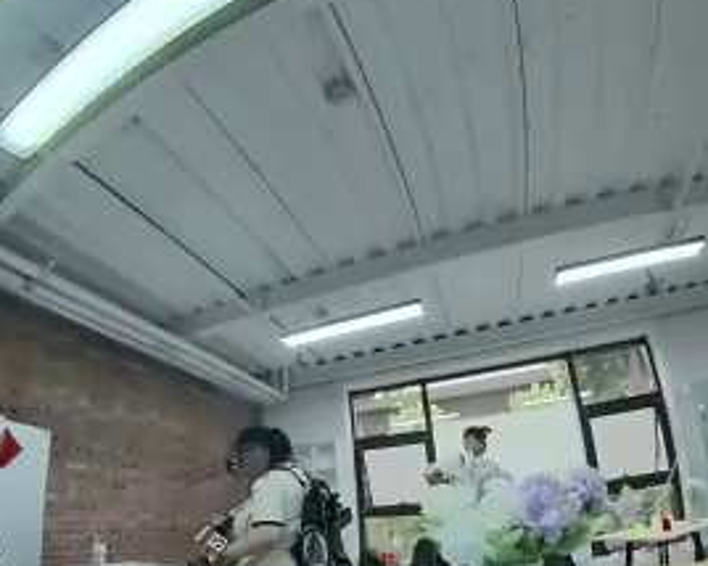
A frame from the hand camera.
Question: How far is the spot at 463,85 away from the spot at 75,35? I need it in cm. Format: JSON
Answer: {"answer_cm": 175.5}

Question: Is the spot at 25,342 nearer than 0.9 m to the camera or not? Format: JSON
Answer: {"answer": false}

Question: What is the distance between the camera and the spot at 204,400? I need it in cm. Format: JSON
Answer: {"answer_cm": 376.0}

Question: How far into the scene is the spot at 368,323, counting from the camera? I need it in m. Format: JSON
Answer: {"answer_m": 3.193}

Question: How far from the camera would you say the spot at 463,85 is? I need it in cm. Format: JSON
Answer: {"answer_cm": 199.5}

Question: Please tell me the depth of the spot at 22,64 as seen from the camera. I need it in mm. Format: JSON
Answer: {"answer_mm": 1374}

